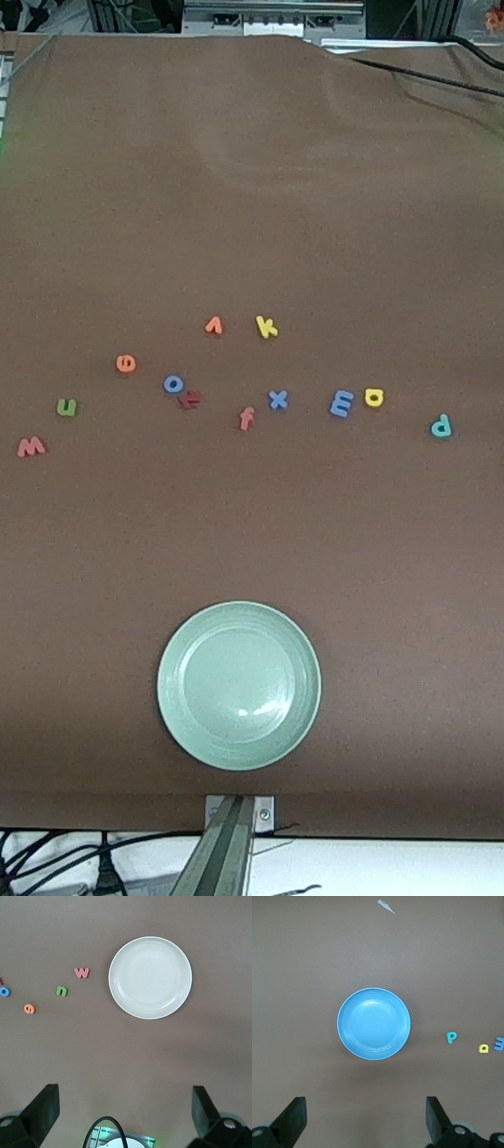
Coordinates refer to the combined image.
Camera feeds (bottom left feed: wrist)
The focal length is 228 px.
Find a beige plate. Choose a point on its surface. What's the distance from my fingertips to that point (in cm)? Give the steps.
Where the fingertips would meet: pixel (127, 1090), depth ~ 16.4 cm
Beige plate: pixel (150, 978), depth ~ 56.2 cm
Ahead = object depth - fingertip depth = 56.2 - 16.4 = 39.8 cm
Right of the fingertips ~ 3.1 cm
Down from the fingertips ~ -13.2 cm
Total distance = sqrt(ahead**2 + right**2 + down**2) = sqrt(39.8**2 + 3.1**2 + (-13.2)**2) = 42.0 cm
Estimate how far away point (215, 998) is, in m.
0.574
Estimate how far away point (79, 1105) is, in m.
0.671
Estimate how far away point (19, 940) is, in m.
0.551
